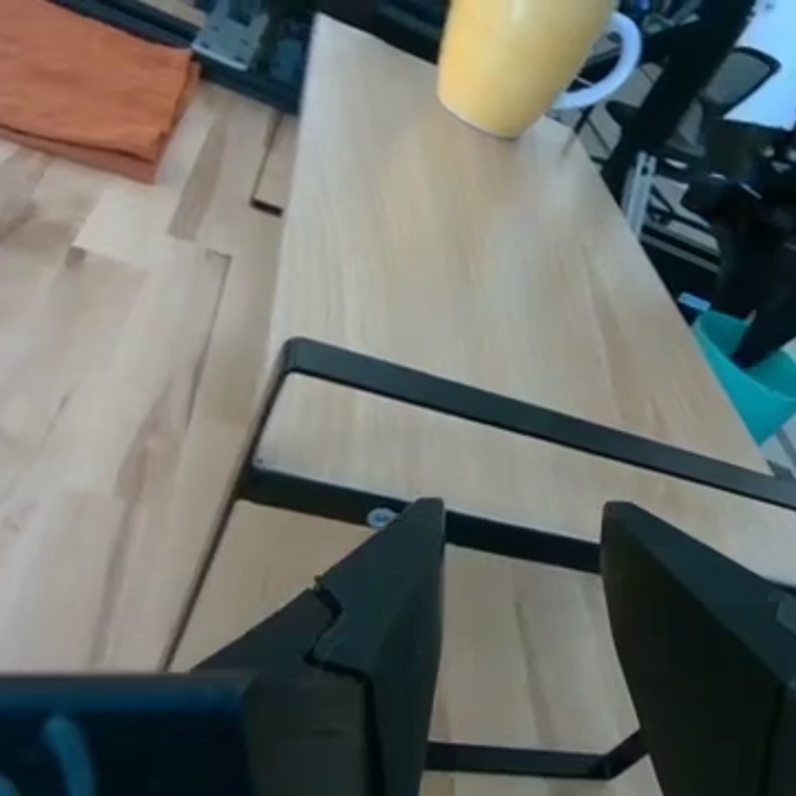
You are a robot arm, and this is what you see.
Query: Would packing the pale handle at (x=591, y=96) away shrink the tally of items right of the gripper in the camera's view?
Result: yes
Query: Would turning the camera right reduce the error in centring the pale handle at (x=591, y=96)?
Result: yes
